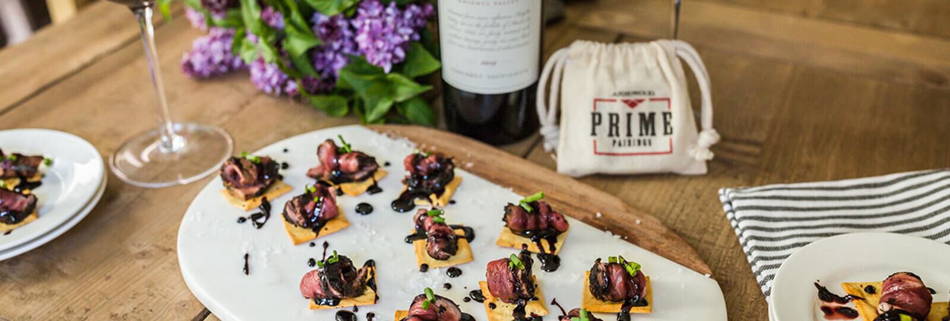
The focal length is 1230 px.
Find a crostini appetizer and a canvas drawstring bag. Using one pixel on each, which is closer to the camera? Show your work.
Crostini appetizer: pixel (535, 230), depth ~ 87.1 cm
Canvas drawstring bag: pixel (626, 108), depth ~ 96.2 cm
Depths: 87.1 < 96.2
Closer to the camera: crostini appetizer
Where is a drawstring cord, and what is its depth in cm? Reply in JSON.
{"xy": [555, 93], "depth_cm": 99.1}
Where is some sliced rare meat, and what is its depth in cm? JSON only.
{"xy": [249, 176], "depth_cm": 91.4}
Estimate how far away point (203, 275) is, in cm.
84.8
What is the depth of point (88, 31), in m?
1.193
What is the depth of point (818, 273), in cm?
81.4
